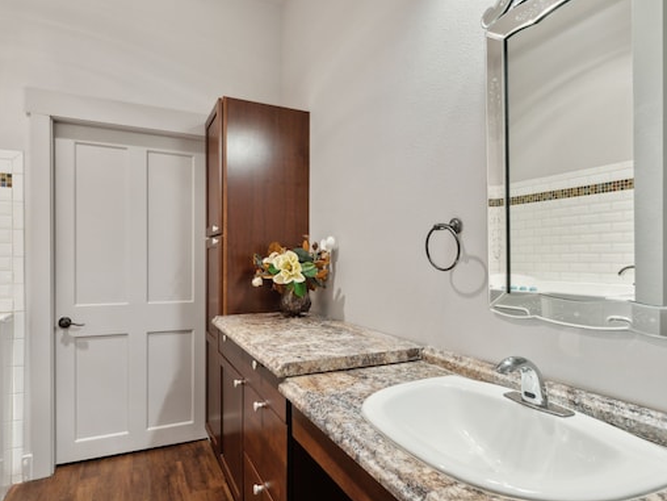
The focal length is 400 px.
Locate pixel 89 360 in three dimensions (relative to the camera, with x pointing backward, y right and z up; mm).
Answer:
(-2338, -1490, -675)

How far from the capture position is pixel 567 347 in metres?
1.00

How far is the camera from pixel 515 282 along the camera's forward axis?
44.8 inches

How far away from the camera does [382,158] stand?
170 centimetres

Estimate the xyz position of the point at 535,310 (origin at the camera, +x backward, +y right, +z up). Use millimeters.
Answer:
(-1076, 527, -160)

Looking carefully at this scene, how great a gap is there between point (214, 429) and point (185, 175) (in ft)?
5.32

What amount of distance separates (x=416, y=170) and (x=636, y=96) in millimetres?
705

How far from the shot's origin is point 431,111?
1442 mm

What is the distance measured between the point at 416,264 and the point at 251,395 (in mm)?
800

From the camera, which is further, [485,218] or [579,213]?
[485,218]

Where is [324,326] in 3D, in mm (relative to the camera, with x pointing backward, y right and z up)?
(-1821, -42, -351)

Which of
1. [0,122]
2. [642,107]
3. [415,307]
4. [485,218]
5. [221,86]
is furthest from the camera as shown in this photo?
[221,86]

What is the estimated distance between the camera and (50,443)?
84.1 inches

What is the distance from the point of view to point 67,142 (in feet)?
7.57

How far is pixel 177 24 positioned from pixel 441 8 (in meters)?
1.88

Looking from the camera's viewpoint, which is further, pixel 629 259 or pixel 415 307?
pixel 415 307

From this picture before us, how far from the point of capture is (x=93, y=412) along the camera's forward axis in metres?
2.34

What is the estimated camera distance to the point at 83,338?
7.64ft

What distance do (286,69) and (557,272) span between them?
91.9 inches

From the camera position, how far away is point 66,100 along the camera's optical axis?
220cm

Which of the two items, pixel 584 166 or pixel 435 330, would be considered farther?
pixel 435 330

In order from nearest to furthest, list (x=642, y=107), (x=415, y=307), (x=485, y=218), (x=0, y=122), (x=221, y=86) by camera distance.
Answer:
(x=642, y=107)
(x=485, y=218)
(x=415, y=307)
(x=0, y=122)
(x=221, y=86)

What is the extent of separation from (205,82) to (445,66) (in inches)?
70.9
